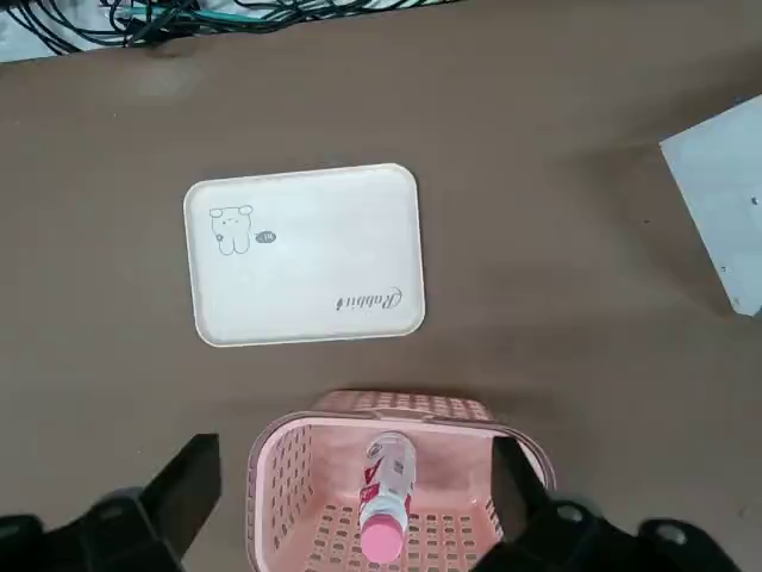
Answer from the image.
Q1. In the gripper's frame, what is the left/right and up/down move toward the cap in millimeters? No need to be exact. Say it as you would aloud.
A1. Four millimetres right, two hundred four millimetres down

Q2. how much further forward from fingertips to the bottle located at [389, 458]
Answer in millimeters. No need to be exact. Say it as you would aloud.
A2. Three hundred fifty-three millimetres

Q3. what sideways move puts the gripper in line with the bottle in millimeters? No need to be exact. Say it as you would aloud.
A3. Ten millimetres right

Q4. My hand camera: how far up or down to the bottle from my aim in millimeters? No need to be exact. Say it as you would aloud.
A4. One hundred eighty-five millimetres down

Q5. What depth does the camera see the cap at in millimeters? No need to be exact. Say it as you would aloud.
A5. Four hundred nineteen millimetres

